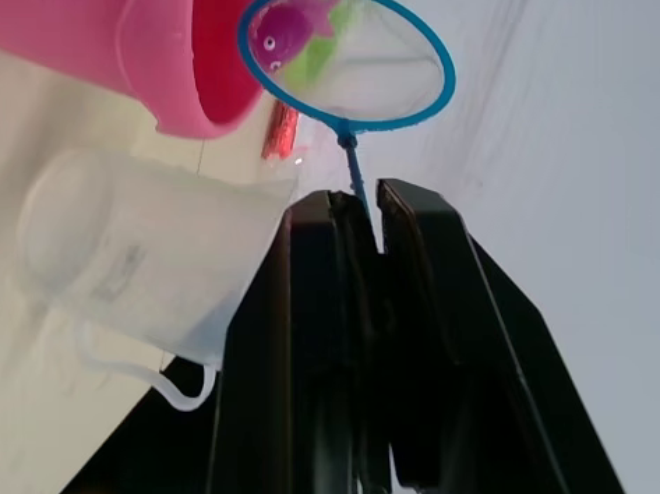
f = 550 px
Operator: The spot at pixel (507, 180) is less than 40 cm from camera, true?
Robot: No.
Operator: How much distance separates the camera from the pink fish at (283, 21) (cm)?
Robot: 15.9 cm.
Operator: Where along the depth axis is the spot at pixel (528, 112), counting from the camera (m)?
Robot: 0.740 m.
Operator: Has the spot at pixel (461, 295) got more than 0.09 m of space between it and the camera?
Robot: No.
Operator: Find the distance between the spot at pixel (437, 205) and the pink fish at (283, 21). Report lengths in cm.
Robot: 10.7 cm.
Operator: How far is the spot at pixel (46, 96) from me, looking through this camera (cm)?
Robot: 22.4 cm.
